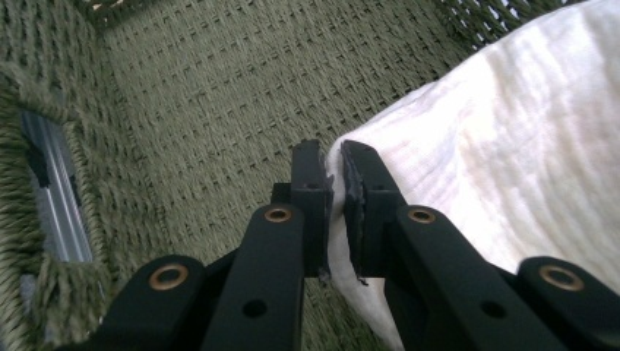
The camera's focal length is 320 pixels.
The z-distance from the camera to point (316, 125) is 0.23 metres.
Point (108, 72) appears at a camera distance of 0.25 metres.
Measured from the camera, point (187, 185) is 0.23 metres away.
